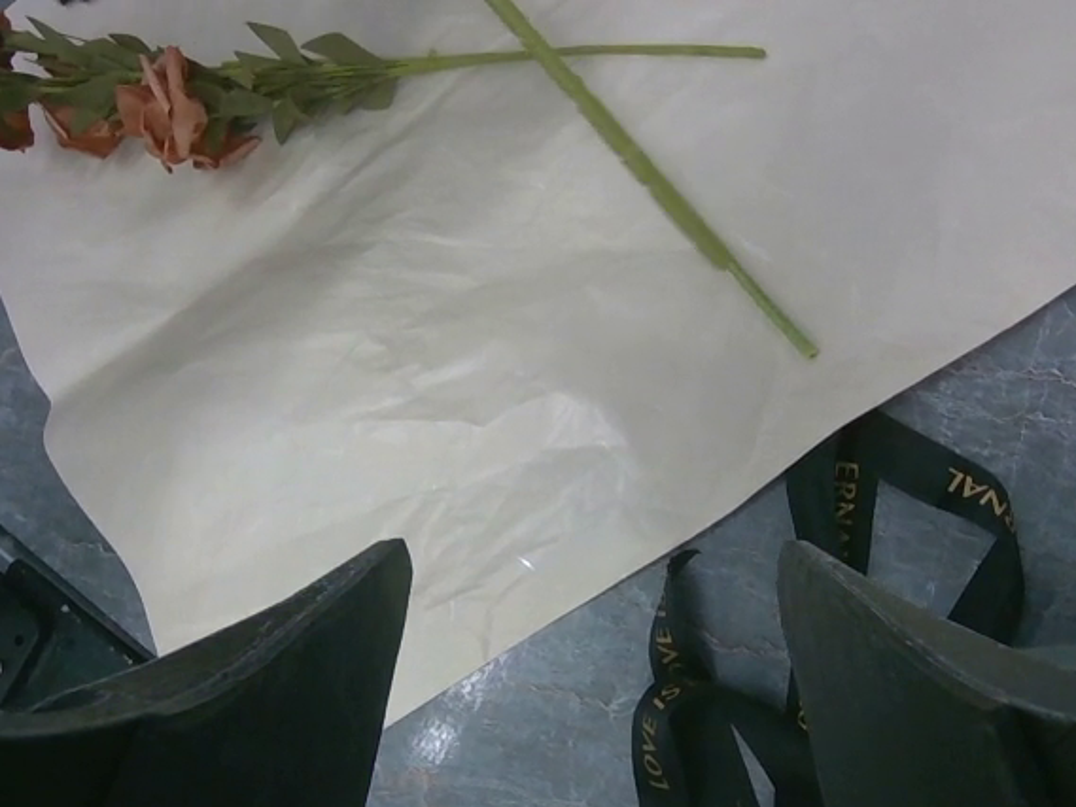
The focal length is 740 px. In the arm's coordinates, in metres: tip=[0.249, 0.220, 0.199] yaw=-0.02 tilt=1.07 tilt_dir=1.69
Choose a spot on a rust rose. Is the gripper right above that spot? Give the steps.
Rust rose: pixel (157, 112)
Where the gripper would land: (702, 579)
Gap right in the picture ≈ -0.251 m
Gap up in the picture ≈ 0.230 m
Picture right, in the arm's axes = (cos(yaw), sin(yaw)) = (cos(-0.02), sin(-0.02)) = (1.000, -0.020)
Picture up, in the arm's axes = (-sin(yaw), cos(yaw)) = (0.020, 1.000)
Move = gap right × picture right + gap up × picture up = -0.251 × (1.000, -0.020) + 0.230 × (0.020, 1.000) = (-0.246, 0.235) m
New position = tip + move = (0.249, 0.220) + (-0.246, 0.235) = (0.003, 0.455) m
Distance to move = √((-0.246)² + 0.235²) = 0.340 m
Lined up (within 0.02 m)? 0.340 ≥ 0.02, so no
